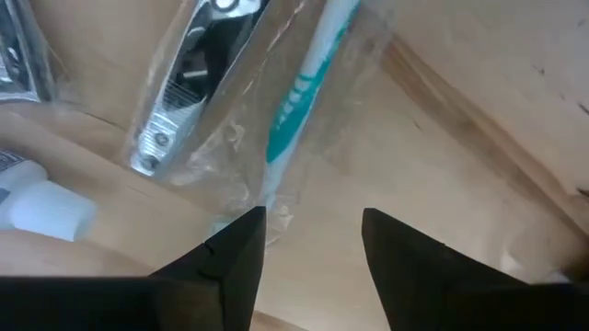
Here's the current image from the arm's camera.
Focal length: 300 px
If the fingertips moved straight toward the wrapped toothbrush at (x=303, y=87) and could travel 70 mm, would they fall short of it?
no
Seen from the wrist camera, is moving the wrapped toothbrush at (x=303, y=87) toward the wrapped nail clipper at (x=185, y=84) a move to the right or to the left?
left
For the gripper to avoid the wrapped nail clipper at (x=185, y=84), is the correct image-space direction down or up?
down
